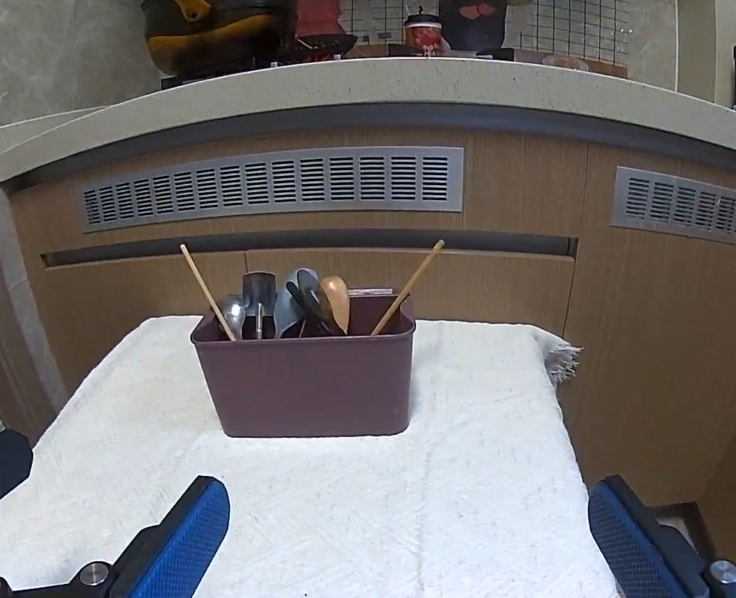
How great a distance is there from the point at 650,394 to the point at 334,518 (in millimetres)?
551

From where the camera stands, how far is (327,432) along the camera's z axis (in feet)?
1.241

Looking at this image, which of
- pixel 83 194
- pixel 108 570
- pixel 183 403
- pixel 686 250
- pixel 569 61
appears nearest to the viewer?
pixel 108 570

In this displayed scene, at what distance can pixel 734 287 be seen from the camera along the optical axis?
48.0cm

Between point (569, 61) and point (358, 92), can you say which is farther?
point (569, 61)

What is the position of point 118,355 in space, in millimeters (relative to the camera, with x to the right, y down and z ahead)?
(-342, 66, 522)

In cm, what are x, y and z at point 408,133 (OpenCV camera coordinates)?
(4.5, -19.7, 49.3)

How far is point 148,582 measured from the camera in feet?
0.210

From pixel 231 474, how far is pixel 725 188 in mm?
680

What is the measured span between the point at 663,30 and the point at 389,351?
3.682 feet

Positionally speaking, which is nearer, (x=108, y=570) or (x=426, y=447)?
(x=108, y=570)

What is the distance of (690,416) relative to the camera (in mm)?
579

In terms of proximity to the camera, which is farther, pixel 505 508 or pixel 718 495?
pixel 718 495

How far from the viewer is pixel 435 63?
431 mm

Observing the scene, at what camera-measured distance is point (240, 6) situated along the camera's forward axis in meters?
0.604

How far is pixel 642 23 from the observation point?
777 mm

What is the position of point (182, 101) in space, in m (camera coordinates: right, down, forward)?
(-0.240, -0.257, 0.486)

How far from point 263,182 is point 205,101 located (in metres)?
0.134

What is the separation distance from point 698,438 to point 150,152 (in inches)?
39.98

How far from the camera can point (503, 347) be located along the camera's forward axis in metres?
0.504

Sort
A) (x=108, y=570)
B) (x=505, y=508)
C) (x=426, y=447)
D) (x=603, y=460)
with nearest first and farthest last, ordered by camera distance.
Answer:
1. (x=108, y=570)
2. (x=505, y=508)
3. (x=426, y=447)
4. (x=603, y=460)

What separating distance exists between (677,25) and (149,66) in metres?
1.386

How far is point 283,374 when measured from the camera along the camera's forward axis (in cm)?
35.2
